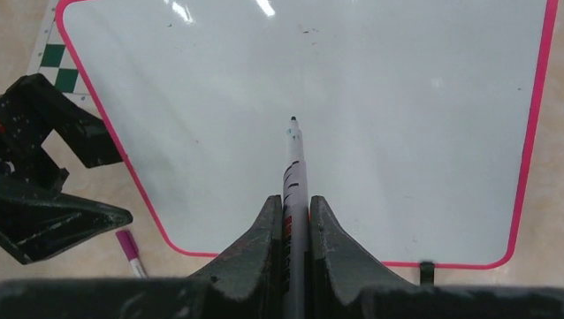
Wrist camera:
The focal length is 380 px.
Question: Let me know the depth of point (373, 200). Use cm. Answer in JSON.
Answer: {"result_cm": 33.0}

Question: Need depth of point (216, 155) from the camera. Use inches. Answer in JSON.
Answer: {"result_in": 13.4}

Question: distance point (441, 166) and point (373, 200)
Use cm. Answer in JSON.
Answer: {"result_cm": 6.6}

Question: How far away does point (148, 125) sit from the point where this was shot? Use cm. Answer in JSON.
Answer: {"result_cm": 33.7}

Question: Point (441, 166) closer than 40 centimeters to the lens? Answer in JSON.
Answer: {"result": true}

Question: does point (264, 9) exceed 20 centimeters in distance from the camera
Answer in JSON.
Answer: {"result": true}

